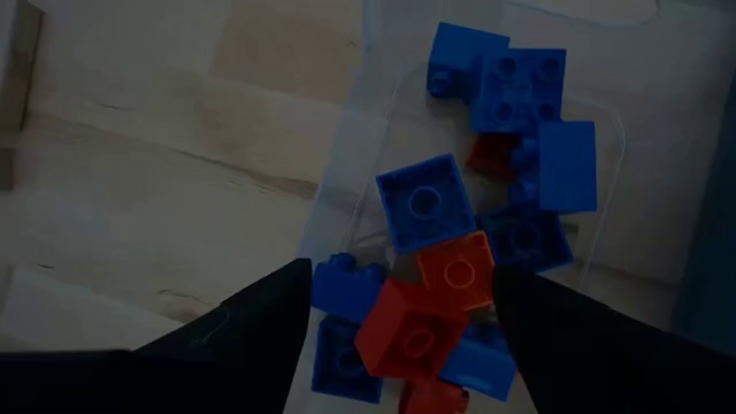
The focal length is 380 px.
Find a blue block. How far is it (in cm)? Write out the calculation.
Location: (422, 190)
Edge pixels: (387, 216), (465, 190)
Span in pixels = sqrt((465 - 387)^2 + (216 - 190)^2) = 82 px
Actual span ≈ 3.2 cm
Distance from the camera = focal length * actual span / span in pixels = 380 * 3.2 / 82 = 14.8 cm
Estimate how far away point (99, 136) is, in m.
0.220
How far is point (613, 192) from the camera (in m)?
0.185
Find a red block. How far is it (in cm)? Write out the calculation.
Location: (409, 334)
Edge pixels: (369, 315), (446, 357)
Span in pixels = sqrt((446 - 369)^2 + (357 - 315)^2) = 88 px
Actual span ≈ 3.4 cm
Distance from the camera = focal length * actual span / span in pixels = 380 * 3.4 / 88 = 14.7 cm
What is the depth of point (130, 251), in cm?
21.4
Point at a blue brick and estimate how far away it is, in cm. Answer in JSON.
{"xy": [346, 286], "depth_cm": 16.2}
